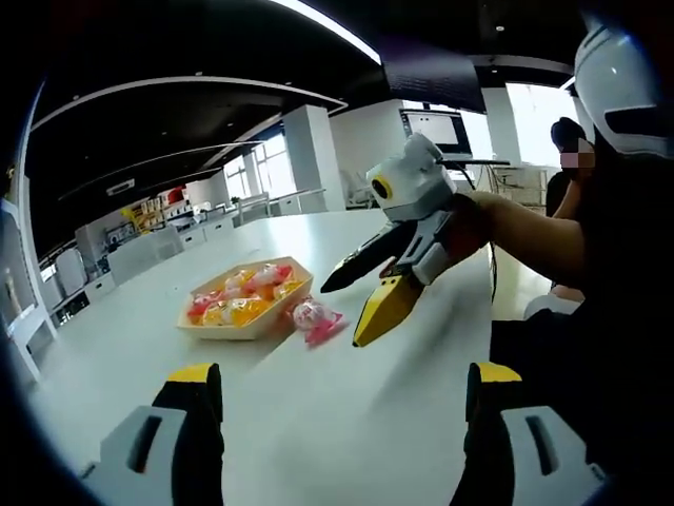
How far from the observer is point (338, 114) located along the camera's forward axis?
14.654 feet

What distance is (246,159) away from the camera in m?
4.983

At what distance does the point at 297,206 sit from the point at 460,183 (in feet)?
7.682

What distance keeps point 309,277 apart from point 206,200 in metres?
6.604

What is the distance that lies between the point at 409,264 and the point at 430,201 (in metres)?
0.075

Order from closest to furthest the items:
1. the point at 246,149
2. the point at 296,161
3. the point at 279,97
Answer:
the point at 279,97 < the point at 296,161 < the point at 246,149

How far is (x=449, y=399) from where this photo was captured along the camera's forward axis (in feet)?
0.398

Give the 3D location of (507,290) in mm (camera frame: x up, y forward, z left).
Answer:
(-250, 1309, -1211)

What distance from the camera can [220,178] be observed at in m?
5.152

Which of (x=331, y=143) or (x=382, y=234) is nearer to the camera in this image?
(x=382, y=234)

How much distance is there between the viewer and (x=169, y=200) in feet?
17.014

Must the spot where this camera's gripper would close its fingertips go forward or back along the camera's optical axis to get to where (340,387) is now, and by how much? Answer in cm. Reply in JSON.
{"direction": "forward", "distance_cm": 3.1}

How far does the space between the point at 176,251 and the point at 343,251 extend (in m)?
0.968

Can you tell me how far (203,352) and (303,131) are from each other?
4.386 meters

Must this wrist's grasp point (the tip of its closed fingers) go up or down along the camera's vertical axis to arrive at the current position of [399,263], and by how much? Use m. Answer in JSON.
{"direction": "up", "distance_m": 0.046}

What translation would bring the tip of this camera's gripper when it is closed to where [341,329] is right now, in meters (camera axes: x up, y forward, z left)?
(-0.026, 0.102, 0.000)

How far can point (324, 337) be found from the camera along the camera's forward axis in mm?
217

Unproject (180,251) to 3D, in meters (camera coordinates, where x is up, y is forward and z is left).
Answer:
(0.027, 0.916, 0.839)

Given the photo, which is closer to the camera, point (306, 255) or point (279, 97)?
point (306, 255)

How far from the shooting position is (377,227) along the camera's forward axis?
1.906 feet

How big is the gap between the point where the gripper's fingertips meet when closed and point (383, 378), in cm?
6.6

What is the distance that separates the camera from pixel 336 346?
0.203 meters

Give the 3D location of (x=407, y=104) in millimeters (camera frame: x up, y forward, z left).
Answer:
(3172, 3718, -1320)

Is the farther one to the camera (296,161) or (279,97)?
(296,161)

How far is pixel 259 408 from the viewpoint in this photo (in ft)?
0.459

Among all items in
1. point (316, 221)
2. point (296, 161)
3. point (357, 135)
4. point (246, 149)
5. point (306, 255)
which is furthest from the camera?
point (246, 149)

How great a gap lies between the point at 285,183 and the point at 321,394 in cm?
536.2
